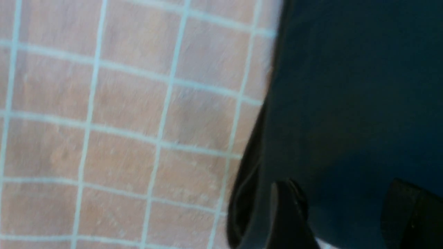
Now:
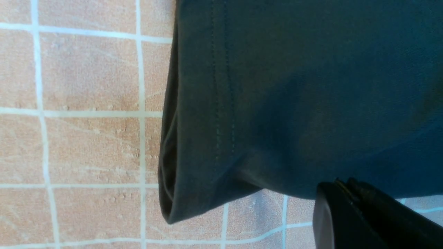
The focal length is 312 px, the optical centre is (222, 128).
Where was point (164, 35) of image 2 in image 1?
[257, 99]
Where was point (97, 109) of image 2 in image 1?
[197, 146]
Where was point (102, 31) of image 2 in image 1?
[215, 89]
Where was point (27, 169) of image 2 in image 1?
[137, 182]
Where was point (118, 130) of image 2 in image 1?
[209, 166]
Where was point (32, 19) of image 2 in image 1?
[169, 75]
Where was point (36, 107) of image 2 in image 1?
[156, 137]
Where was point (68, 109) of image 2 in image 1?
[178, 142]
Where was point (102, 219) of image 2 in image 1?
[180, 232]
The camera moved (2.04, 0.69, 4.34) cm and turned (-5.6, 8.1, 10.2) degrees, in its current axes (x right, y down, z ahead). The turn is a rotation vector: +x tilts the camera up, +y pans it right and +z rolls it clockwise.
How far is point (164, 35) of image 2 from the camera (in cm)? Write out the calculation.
Match in image 1: (257, 99)
Lens distortion: small
Corrected for the turn = (257, 99) rotated by (5.6, -8.1, -10.2) degrees = (205, 66)
Parallax in x = 205 - 164 = 41 px
Pixels from centre = 205 - 222 = -17 px
Depth = (focal length × move right - pixels from centre × move ahead) / parallax = (312 × 2.04 - (-17) × 4.34) / 41 = (636.48 - (-73.78)) / 41 = 710.26 / 41 = 17.3 cm
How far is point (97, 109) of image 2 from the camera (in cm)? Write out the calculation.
Match in image 1: (197, 146)
Lens distortion: small
Corrected for the turn = (197, 146) rotated by (5.6, -8.1, -10.2) degrees = (153, 124)
Parallax in x = 153 - 97 = 56 px
Pixels from centre = 153 - 222 = -69 px
Depth = (focal length × move right - pixels from centre × move ahead) / parallax = (312 × 2.04 - (-69) × 4.34) / 56 = (636.48 - (-299.46)) / 56 = 935.94 / 56 = 16.7 cm
